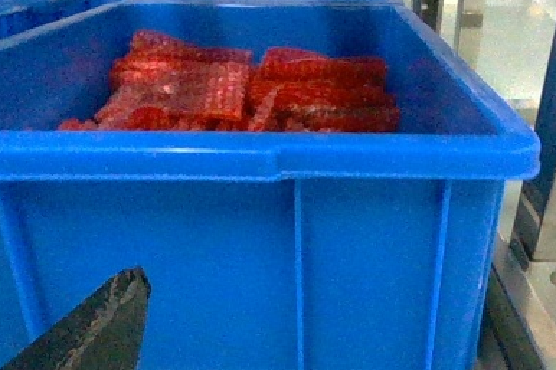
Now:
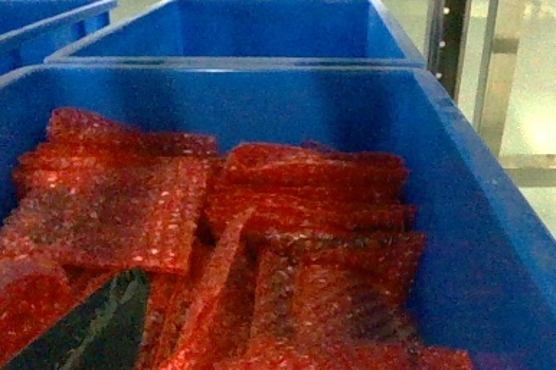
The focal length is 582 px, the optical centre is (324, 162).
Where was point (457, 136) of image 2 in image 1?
[417, 29]
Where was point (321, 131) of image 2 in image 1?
[327, 49]
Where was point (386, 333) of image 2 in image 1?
hidden
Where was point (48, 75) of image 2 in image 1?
[128, 9]
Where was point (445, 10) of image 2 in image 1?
out of view
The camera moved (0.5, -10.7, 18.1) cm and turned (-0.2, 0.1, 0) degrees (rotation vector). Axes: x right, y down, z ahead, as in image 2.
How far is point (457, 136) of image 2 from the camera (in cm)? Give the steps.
Same point in image 1: (417, 29)
Lens distortion: small
With the camera's turn undone = (417, 29) rotated by (0.2, -0.1, 0) degrees = (416, 27)
Disparity in y = 27 - 136 = -109 px
Pixels from centre = 27 - 162 = -135 px
Depth = (focal length * move down - pixels from centre * move ahead) / disparity = (582 * (-10.7) - (-135) * 18.1) / (-109) = (-6227.4 - (-2443.5)) / (-109) = -3783.9 / (-109) = 34.7 cm
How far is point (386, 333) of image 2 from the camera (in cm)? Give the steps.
Same point in image 1: hidden, so can't triangulate
Depth by eye: about 36.0 cm
